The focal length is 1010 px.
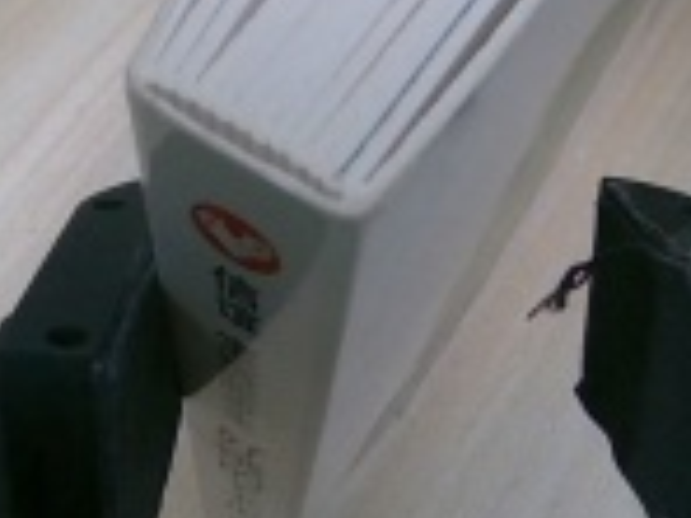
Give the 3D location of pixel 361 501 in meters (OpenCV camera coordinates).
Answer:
(0.003, 0.041, 0.176)

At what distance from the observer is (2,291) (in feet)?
0.609

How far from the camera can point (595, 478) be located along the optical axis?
182mm

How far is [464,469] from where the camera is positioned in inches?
7.11

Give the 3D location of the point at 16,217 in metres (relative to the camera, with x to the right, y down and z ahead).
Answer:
(-0.064, -0.008, 0.193)

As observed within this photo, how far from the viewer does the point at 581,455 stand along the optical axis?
0.604 feet

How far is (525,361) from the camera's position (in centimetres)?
19.1

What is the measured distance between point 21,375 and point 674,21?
19.5 centimetres

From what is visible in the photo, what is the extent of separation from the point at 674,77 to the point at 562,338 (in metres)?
0.070

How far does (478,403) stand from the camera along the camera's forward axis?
18.6 cm

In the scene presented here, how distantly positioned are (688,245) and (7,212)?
0.141m

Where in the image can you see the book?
(441, 49)

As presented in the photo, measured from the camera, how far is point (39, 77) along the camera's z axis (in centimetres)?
20.7

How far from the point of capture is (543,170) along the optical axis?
209 mm
